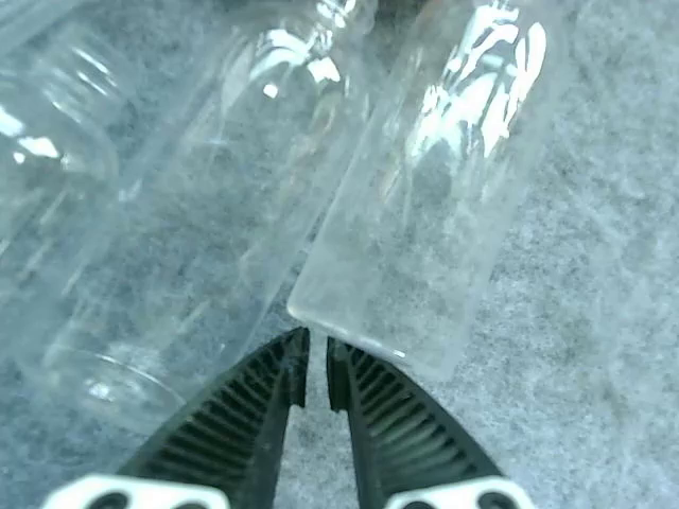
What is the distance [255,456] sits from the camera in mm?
83

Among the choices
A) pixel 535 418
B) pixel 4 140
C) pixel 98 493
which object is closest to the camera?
pixel 98 493

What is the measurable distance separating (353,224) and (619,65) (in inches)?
4.00

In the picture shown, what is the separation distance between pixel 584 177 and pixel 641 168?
0.068ft

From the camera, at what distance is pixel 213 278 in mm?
127

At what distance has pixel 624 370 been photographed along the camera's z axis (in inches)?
5.78

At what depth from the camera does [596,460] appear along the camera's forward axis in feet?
0.471

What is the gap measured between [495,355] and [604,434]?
0.138 ft

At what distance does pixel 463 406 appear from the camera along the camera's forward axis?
0.450 feet

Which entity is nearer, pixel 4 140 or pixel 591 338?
pixel 4 140

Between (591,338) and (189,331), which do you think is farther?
(591,338)

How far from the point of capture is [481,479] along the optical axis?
3.05 inches

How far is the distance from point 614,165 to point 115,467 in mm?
166

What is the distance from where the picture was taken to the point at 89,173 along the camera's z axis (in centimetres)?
12.3

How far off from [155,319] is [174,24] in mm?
79

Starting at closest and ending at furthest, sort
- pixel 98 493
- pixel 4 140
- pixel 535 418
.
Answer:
pixel 98 493 → pixel 4 140 → pixel 535 418

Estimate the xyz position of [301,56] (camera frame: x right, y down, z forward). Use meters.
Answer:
(-0.014, -0.056, 0.135)

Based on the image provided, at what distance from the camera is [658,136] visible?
0.506ft

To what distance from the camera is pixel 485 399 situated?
0.138 meters

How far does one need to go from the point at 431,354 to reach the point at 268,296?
4.9cm

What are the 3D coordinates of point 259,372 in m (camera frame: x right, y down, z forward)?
(-0.020, 0.026, 0.106)

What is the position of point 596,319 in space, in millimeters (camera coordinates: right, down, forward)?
(75, 20, 146)

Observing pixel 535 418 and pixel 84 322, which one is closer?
pixel 84 322
